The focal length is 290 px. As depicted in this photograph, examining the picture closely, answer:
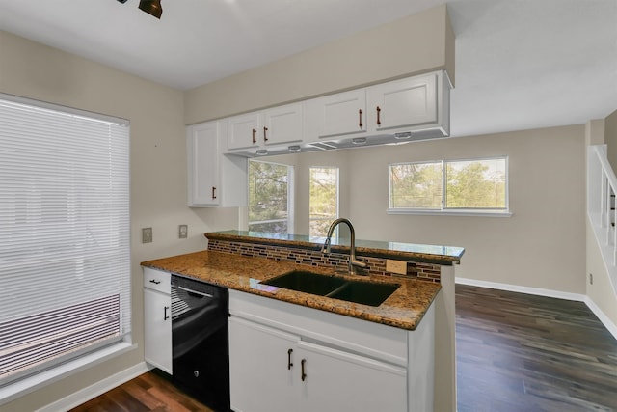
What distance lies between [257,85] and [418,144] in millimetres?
3509

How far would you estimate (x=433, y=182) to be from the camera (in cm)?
498

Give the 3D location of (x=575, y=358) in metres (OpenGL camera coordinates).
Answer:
(2.40, -1.37, -2.62)

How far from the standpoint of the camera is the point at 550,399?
2.10 metres

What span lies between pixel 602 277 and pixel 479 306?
1352 millimetres

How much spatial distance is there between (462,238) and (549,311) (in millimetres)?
1416

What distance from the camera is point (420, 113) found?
1.69m

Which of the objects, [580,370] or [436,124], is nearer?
[436,124]

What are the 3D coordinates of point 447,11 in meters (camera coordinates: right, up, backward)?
(0.78, 1.09, -1.63)

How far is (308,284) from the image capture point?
2.17 meters

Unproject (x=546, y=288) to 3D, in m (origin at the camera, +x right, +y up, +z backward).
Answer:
(3.46, -1.21, -4.23)

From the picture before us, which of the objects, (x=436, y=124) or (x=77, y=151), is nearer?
(x=436, y=124)

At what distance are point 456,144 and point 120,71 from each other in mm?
4597

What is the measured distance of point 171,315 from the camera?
221cm

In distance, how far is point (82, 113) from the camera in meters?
2.10

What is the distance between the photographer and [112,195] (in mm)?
2275

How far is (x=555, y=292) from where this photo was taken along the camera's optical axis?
13.6 ft

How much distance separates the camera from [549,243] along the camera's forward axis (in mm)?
4180

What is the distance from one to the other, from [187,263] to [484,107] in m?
3.47

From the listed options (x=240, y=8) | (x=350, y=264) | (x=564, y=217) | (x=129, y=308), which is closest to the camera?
(x=240, y=8)

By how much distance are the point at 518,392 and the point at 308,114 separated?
2.60 m

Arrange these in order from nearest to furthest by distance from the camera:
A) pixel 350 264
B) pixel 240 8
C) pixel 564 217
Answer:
pixel 240 8
pixel 350 264
pixel 564 217

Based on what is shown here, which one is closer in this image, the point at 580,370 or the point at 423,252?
the point at 423,252
